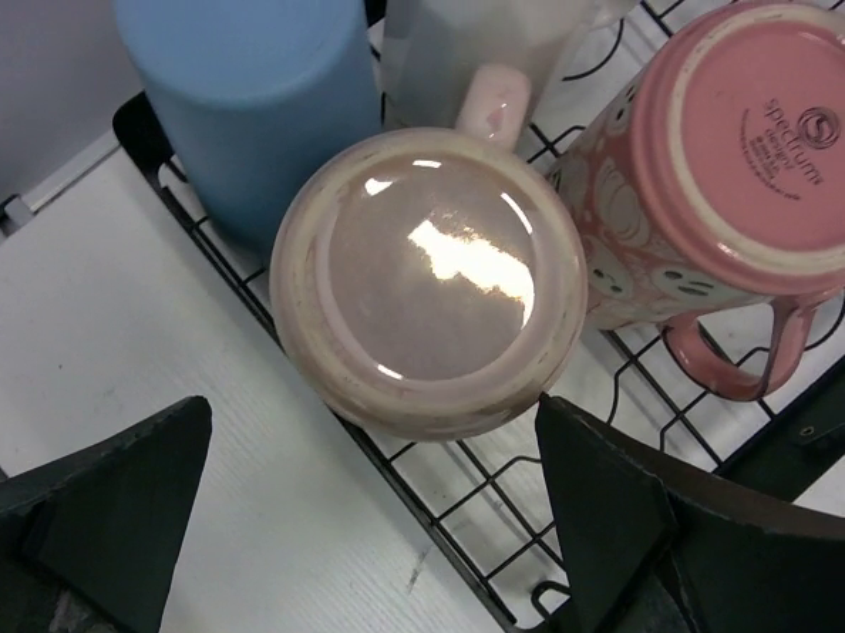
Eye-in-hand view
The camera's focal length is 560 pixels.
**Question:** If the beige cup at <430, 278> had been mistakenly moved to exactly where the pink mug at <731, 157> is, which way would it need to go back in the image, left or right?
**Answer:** Left.

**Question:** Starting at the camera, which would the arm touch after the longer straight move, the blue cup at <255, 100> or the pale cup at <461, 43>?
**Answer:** The pale cup.

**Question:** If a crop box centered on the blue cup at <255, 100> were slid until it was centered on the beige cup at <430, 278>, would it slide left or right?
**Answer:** Right.

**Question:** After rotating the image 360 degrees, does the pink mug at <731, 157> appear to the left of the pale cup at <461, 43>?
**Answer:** No.

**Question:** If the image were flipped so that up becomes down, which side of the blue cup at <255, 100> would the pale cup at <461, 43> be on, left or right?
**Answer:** Right.

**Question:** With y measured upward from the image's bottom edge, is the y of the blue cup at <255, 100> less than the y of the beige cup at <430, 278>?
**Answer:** No.

